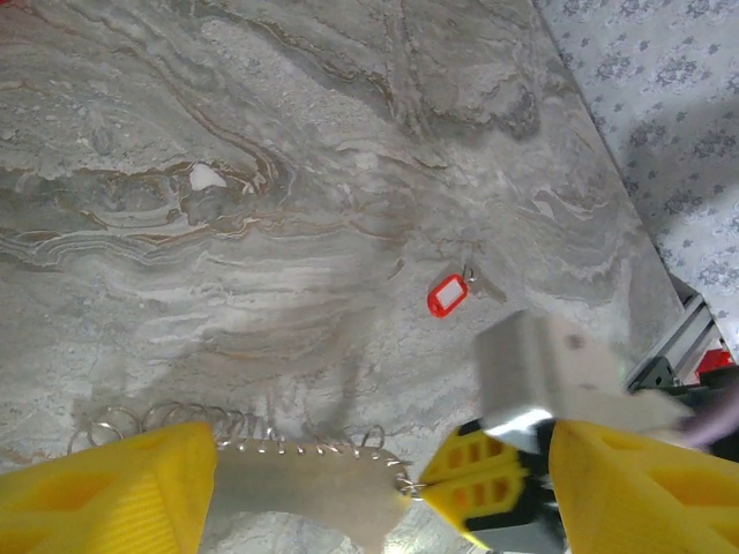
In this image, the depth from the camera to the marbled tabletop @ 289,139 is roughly 33 cm.
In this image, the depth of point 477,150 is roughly 46 cm.
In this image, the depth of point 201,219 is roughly 27 cm.
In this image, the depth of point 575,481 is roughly 8 cm.
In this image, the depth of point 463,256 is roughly 39 cm.
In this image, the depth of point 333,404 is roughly 28 cm.
